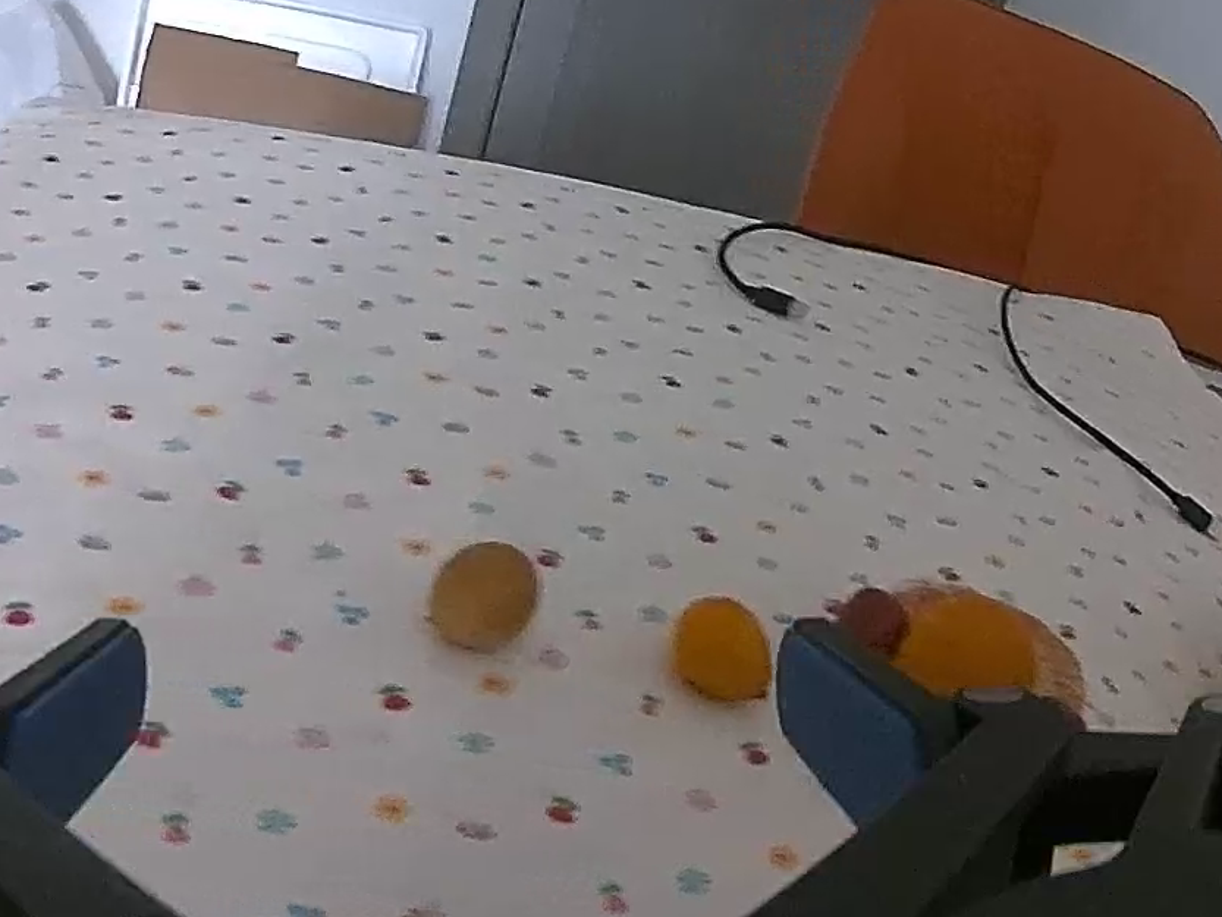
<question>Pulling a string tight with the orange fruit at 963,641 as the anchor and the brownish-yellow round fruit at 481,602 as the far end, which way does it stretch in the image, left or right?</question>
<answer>left</answer>
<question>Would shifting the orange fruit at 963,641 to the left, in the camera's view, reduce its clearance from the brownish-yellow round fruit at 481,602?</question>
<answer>yes</answer>
